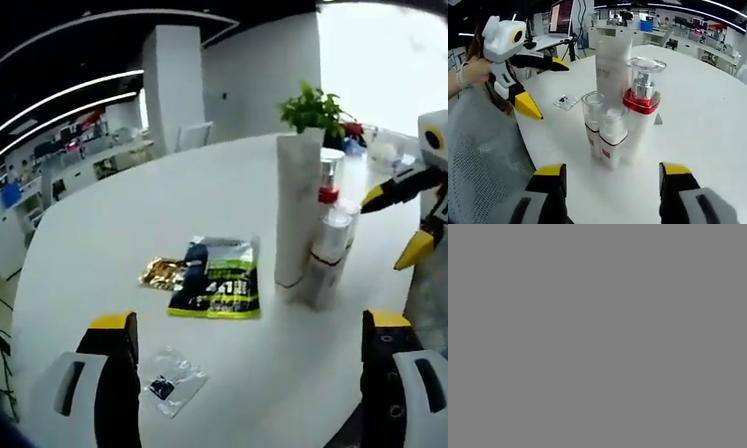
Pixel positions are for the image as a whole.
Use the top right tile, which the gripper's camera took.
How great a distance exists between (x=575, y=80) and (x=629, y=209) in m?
0.43

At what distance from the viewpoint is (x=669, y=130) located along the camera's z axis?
0.25 metres

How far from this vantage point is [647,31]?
222.8cm

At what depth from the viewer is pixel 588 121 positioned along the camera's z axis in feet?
0.52

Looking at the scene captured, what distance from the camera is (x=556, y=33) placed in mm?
625

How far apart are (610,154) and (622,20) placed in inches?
180.25

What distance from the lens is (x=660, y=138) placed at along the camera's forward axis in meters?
0.23

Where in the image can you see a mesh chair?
(476,162)

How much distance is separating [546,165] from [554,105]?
181mm

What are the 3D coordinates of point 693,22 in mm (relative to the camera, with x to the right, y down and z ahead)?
(3291, -3245, 2639)

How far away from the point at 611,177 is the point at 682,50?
2.40m

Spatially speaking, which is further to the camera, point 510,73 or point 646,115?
point 510,73

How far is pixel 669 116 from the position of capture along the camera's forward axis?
0.28 meters

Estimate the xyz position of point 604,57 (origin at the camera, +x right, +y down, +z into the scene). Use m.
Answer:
(0.007, -0.065, 0.141)

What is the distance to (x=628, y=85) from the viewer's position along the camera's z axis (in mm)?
139

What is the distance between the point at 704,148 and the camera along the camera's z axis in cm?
19.2

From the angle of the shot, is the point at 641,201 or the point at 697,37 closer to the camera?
the point at 641,201

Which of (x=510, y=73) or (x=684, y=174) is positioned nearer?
(x=684, y=174)
